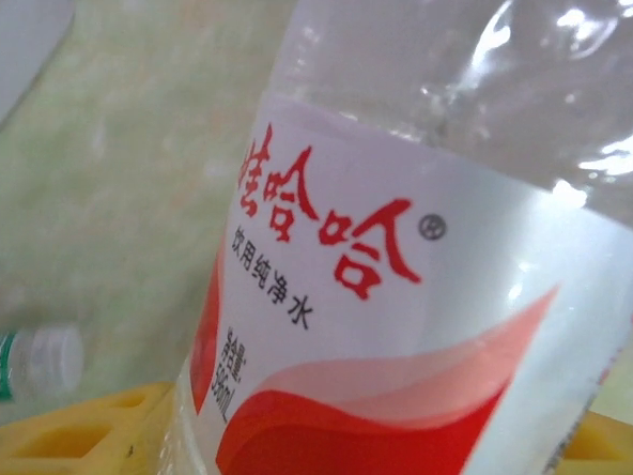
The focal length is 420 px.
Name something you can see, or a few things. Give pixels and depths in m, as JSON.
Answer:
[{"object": "small bottle", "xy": [20, 362], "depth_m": 0.228}]

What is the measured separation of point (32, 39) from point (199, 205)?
0.197 m

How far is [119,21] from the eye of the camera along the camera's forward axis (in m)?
0.414

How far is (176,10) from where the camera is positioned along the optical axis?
43.7 centimetres

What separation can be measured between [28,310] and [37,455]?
0.271 meters

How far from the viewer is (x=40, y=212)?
0.314 metres

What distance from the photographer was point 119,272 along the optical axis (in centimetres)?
30.6

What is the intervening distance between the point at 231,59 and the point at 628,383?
46.4cm

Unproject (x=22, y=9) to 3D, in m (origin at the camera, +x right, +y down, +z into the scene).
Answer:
(-0.230, -0.178, 0.324)

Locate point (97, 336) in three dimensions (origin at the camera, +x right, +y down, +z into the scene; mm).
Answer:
(-151, 68, 284)

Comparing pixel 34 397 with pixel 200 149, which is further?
pixel 200 149

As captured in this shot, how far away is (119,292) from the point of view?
0.300m

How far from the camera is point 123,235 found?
31.9 cm

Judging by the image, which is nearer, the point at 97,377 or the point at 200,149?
the point at 97,377

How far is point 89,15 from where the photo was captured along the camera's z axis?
0.409 m

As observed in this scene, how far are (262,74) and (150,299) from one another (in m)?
0.249

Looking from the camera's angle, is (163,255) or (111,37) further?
(111,37)

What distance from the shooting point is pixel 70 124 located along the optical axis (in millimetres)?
352
